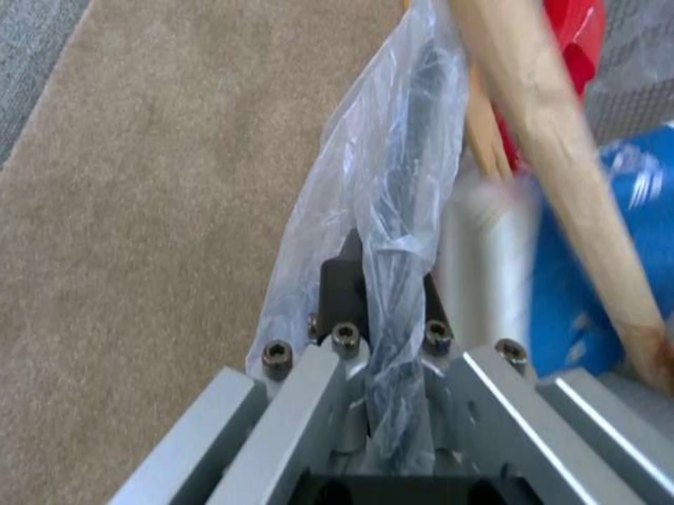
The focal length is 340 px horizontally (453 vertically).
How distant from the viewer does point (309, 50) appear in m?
0.633

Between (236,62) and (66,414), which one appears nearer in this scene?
(66,414)

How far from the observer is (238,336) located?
0.430 m

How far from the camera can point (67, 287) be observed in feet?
1.347

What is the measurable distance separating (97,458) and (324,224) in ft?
1.227

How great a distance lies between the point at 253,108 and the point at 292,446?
55.3cm

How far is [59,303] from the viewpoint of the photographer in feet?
1.321

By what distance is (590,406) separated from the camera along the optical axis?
0.237ft

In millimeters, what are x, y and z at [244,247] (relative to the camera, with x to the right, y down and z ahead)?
(-125, -8, 471)

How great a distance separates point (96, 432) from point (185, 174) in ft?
0.877

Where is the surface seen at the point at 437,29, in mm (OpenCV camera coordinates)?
(31, -52, 105)

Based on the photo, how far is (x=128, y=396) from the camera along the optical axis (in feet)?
1.260

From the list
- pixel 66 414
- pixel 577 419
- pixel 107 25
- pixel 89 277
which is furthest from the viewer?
pixel 107 25

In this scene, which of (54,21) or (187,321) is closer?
(187,321)

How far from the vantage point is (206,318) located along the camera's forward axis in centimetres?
43.0

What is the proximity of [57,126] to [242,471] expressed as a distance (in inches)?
23.40

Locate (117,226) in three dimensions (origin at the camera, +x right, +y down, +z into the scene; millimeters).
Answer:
(-288, -30, 449)

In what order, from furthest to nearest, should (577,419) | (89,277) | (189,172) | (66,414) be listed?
(189,172)
(89,277)
(66,414)
(577,419)

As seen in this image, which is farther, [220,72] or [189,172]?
[220,72]

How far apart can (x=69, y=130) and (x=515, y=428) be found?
0.612m

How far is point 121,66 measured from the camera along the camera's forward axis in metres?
0.542

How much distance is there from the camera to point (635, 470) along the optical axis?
0.063m

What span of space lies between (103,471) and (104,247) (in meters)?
0.202
